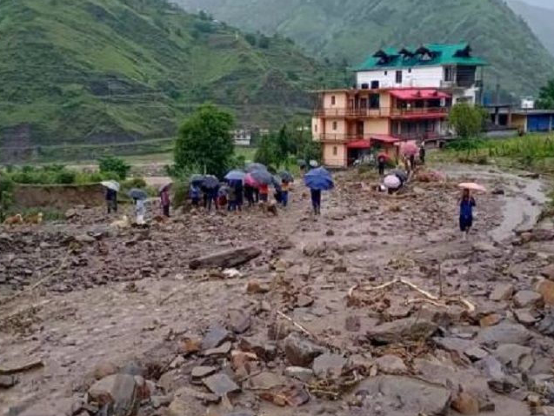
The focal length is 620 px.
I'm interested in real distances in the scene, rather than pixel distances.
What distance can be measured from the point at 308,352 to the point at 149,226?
14.1 metres

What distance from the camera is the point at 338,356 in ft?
25.4

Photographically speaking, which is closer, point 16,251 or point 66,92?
point 16,251

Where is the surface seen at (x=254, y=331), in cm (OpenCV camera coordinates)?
(-33, 182, 922)

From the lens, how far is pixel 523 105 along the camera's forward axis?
6352cm

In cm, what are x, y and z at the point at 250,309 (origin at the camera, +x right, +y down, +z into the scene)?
(-43, 168, 1035)

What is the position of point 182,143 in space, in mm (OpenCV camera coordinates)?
(-5767, -3941, 37865)

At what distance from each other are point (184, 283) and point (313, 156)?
36496 millimetres

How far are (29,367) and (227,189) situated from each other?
14165mm

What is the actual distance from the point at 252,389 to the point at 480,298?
185 inches

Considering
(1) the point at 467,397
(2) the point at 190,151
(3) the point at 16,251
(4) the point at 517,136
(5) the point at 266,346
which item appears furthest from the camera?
(4) the point at 517,136

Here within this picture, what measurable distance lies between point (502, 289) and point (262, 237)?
29.0 feet

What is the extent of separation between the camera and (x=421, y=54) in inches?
2302

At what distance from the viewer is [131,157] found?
68.2 m

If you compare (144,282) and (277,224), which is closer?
(144,282)

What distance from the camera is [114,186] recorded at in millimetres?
26488

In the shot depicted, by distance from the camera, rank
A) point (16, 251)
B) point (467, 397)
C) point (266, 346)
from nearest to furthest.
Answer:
point (467, 397) → point (266, 346) → point (16, 251)

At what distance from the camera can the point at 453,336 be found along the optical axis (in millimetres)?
8446

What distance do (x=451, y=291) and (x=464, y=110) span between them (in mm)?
38000

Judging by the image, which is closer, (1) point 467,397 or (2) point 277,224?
(1) point 467,397

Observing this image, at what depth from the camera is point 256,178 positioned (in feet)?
72.1

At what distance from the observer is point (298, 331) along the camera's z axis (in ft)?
29.1

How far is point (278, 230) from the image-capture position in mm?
19319
